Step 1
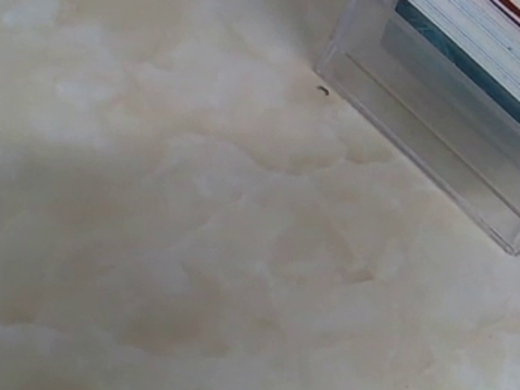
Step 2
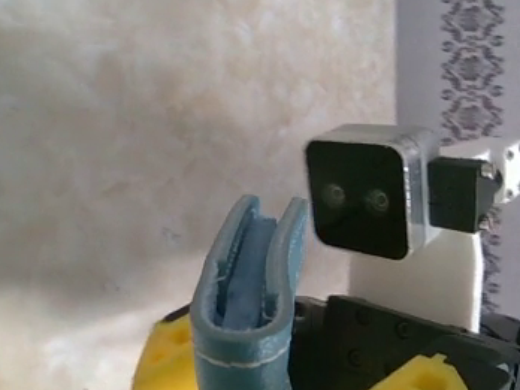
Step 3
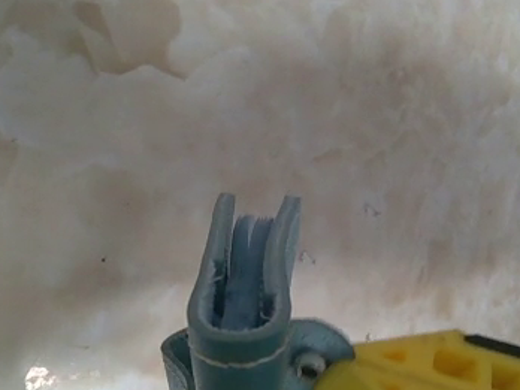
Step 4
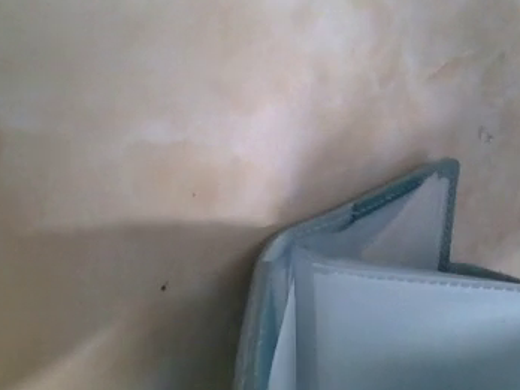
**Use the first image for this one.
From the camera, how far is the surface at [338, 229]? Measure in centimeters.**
20.6

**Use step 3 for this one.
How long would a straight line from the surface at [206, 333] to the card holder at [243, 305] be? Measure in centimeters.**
1.4

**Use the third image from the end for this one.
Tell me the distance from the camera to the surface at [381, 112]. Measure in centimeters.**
64.9

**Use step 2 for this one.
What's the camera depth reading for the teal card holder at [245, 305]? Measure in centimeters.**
7.2

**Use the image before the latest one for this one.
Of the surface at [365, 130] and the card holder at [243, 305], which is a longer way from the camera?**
surface at [365, 130]

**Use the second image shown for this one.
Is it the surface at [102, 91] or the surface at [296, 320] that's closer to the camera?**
surface at [296, 320]

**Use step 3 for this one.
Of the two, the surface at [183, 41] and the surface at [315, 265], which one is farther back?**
surface at [315, 265]

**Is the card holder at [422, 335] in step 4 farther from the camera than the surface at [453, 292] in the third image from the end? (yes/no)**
No.

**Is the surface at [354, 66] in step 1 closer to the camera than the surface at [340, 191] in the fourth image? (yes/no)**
No.

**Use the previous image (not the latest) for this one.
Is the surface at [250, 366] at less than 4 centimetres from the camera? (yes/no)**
No.

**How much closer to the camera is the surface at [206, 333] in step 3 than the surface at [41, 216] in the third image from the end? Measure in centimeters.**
18.1

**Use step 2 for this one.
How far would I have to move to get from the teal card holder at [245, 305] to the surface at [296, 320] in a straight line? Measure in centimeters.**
16.0

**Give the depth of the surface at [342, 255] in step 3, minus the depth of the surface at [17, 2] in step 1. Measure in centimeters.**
8.4

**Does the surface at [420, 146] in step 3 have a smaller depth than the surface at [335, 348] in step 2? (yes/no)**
No.

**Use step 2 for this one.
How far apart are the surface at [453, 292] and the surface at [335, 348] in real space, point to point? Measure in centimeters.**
4.6

